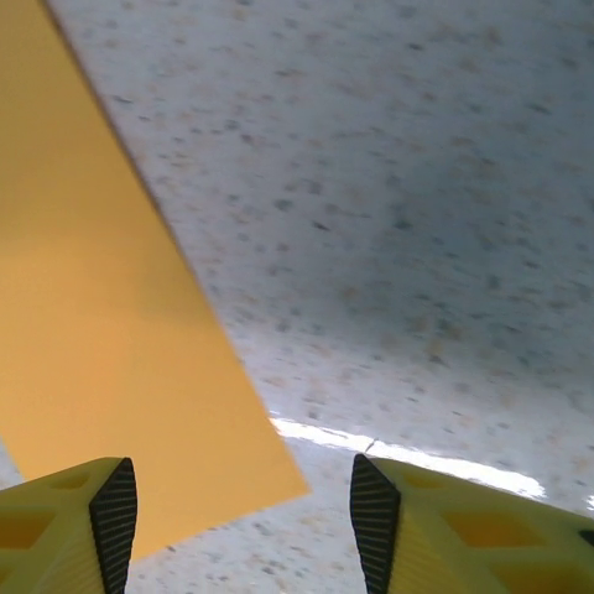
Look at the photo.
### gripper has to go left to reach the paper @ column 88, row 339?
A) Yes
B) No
A) Yes

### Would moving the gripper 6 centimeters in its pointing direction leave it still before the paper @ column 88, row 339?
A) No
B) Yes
B) Yes

